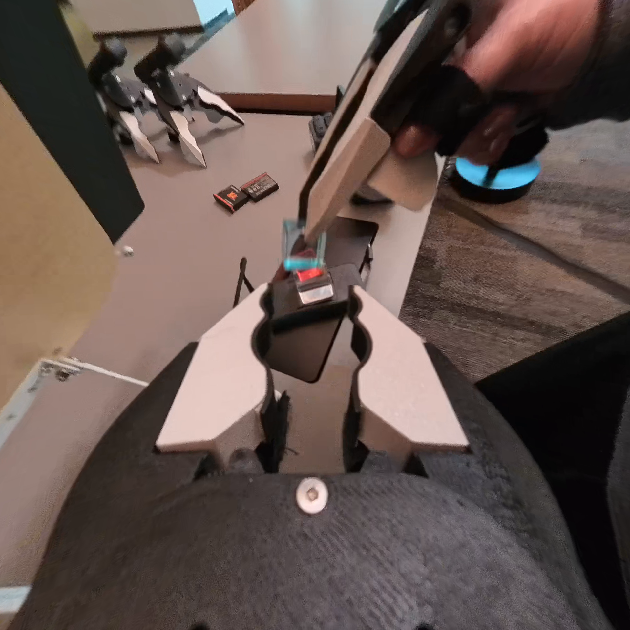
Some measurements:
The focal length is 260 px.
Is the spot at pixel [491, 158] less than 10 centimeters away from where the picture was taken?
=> no
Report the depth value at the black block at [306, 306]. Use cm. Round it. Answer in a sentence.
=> The distance between the lens and the black block at [306, 306] is 32 centimeters.
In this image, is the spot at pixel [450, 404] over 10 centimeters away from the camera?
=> no
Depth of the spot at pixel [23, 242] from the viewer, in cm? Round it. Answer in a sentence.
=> Measured from the camera, the spot at pixel [23, 242] is 15 centimeters away.
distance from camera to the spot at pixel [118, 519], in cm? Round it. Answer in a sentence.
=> The estimated depth of the spot at pixel [118, 519] from the camera is 5 centimeters.
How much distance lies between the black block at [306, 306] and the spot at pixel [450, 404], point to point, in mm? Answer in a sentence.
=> A string stretched from the black block at [306, 306] to the spot at pixel [450, 404] would measure 254 millimeters.
